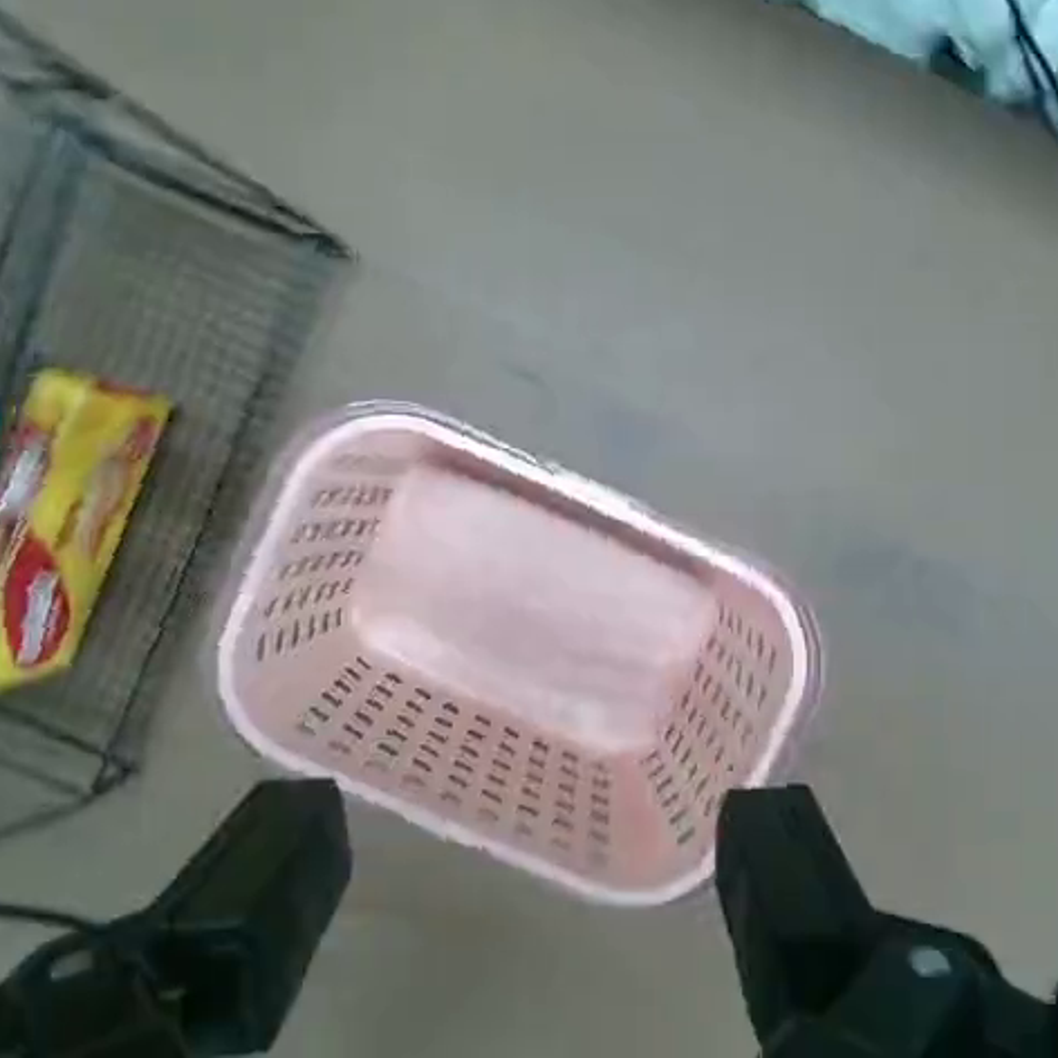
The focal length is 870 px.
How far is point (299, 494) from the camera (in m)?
0.431
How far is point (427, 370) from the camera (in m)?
0.597
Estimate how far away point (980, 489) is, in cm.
60.8
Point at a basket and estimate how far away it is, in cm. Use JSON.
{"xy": [471, 637], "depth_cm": 60.7}
